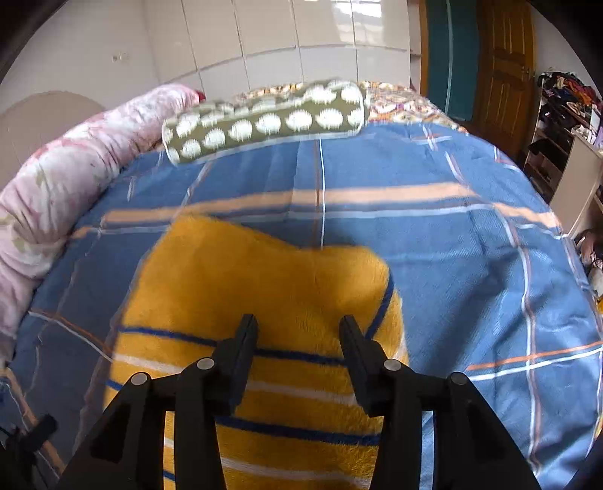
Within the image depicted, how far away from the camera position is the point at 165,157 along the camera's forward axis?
1.493 feet

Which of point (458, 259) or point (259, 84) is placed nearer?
point (458, 259)

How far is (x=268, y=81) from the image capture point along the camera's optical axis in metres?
1.43

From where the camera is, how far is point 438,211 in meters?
0.23

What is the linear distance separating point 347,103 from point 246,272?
34.7cm

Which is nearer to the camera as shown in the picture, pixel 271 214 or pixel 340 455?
pixel 340 455

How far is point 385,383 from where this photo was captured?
69mm

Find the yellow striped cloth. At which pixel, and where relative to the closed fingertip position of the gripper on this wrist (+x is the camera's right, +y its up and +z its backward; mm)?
[263,301], offset (-22, 11, -10)

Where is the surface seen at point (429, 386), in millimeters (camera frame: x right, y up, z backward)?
(48, -46, -65)

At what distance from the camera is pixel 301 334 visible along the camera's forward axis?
122mm

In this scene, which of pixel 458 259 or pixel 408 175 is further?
pixel 408 175

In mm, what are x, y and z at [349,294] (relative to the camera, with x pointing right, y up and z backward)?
(32, -22, -142)

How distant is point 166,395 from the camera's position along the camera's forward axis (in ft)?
0.20

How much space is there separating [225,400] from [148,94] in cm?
116.0

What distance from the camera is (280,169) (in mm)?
326

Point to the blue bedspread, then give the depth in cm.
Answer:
(471, 263), 18.1 cm

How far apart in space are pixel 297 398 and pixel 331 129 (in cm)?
40.1

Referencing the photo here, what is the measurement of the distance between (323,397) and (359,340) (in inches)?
1.36

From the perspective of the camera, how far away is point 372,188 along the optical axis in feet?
0.90
